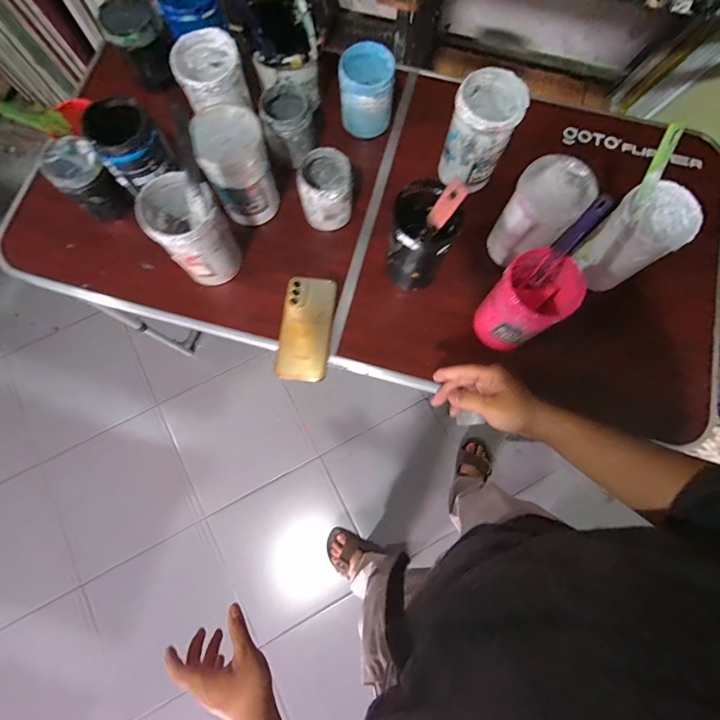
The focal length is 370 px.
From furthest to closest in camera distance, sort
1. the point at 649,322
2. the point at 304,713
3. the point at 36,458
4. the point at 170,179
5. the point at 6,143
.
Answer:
the point at 6,143 → the point at 36,458 → the point at 304,713 → the point at 649,322 → the point at 170,179

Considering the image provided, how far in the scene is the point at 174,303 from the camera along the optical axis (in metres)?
0.61

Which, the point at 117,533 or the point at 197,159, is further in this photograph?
the point at 117,533

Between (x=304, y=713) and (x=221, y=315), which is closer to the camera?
(x=221, y=315)

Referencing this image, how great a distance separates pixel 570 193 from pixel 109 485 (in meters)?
1.49

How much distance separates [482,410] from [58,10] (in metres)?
1.44

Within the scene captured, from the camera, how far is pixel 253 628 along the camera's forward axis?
44.91 inches

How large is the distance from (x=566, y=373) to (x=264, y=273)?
1.869 feet

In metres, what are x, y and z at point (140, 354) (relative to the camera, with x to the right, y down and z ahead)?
(-0.726, -0.017, 1.238)

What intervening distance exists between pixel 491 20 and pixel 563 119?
42.92 inches

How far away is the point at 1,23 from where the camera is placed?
100.0cm

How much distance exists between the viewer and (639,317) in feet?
1.94

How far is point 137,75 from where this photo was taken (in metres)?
0.68

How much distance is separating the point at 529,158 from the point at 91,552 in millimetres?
1611

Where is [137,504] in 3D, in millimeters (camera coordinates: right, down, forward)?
(-757, 494, 1278)

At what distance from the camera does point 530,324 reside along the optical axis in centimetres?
46.6

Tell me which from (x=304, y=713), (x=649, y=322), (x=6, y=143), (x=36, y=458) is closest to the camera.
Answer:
(x=649, y=322)

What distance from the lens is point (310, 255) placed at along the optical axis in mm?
635

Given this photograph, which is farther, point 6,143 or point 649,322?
point 6,143

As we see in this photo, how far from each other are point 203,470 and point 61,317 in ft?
2.34

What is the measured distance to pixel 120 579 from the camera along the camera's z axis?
1.22 meters

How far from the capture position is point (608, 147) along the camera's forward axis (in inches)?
26.46

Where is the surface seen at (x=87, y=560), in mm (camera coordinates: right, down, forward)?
(-859, 634, 1183)
